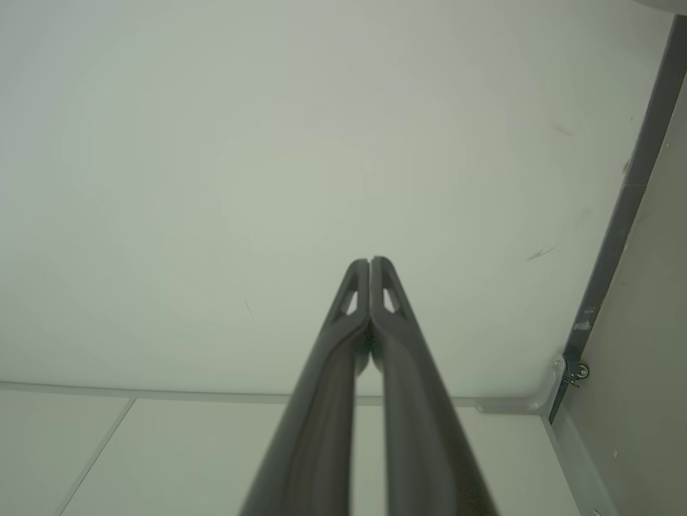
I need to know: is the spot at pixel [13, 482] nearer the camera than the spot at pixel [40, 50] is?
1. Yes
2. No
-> 2. No
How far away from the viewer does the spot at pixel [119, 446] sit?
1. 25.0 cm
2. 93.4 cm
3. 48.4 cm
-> 2. 93.4 cm
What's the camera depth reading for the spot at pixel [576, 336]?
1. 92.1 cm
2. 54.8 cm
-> 1. 92.1 cm
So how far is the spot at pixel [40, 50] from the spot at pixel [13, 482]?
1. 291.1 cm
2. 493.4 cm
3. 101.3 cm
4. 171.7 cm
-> 3. 101.3 cm
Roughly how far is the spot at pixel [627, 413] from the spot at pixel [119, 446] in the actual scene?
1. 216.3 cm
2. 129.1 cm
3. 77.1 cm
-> 2. 129.1 cm
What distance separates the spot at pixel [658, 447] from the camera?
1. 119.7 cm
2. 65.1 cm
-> 2. 65.1 cm
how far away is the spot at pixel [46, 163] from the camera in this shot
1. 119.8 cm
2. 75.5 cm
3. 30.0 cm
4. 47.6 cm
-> 2. 75.5 cm
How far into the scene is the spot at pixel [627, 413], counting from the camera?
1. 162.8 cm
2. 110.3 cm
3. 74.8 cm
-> 3. 74.8 cm
